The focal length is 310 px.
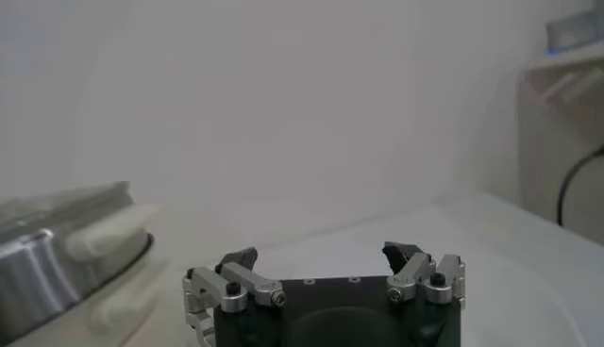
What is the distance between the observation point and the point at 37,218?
24.2 centimetres

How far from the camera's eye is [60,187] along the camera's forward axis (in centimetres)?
60.1

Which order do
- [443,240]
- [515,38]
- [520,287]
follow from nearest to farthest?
[520,287] < [443,240] < [515,38]

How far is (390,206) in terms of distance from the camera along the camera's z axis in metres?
0.625

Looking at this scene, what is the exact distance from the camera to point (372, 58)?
548 mm

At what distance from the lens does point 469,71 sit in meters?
0.553

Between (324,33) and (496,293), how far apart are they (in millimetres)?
462

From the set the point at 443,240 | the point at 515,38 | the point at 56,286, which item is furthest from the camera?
the point at 515,38

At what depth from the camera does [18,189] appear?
0.601m

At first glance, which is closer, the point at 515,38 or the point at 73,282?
the point at 73,282

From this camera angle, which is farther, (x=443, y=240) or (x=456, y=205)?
(x=456, y=205)

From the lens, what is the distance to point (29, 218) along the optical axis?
24.1 centimetres

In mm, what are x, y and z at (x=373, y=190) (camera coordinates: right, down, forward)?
(136, 23, 614)

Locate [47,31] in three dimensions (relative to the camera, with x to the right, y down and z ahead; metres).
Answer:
(-0.449, -0.258, 0.538)

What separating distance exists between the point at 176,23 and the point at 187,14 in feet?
0.081

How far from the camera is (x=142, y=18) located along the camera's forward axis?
1.751 feet

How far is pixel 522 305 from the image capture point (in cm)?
30.2

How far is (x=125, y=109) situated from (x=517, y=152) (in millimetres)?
740

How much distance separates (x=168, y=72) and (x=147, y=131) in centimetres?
11.5

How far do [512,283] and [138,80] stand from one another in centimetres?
64.0

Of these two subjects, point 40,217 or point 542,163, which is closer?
point 40,217

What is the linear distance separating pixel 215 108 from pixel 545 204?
67.2 centimetres

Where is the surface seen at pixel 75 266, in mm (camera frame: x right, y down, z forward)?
(-189, 72, 254)
